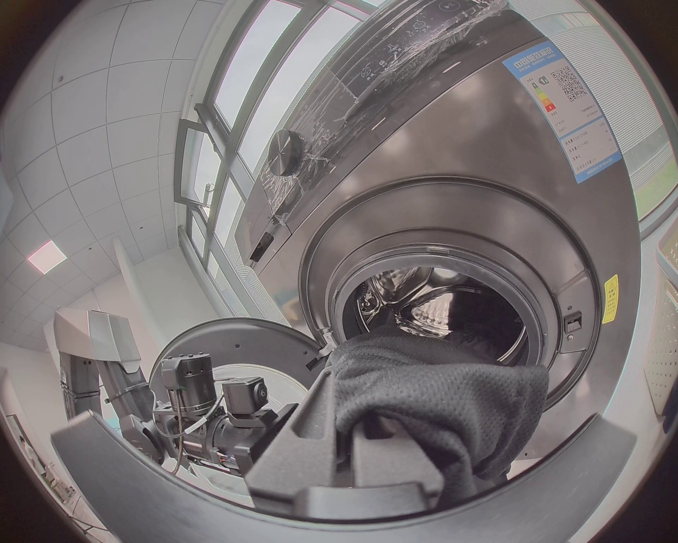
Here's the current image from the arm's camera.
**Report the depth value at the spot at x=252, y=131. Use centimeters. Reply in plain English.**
It's about 118.7cm away.

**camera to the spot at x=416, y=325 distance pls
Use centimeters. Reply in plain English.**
It's 56.4cm away.

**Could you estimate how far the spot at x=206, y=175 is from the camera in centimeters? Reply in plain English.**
About 183.3cm.

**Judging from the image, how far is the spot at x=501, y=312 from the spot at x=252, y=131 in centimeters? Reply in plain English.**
Around 186.9cm, point to point.

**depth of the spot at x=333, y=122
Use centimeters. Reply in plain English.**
Close to 15.1cm.

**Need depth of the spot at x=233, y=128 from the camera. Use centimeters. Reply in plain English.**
Maybe 119.4cm.

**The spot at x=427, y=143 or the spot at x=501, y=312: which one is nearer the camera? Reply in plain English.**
It's the spot at x=427, y=143.

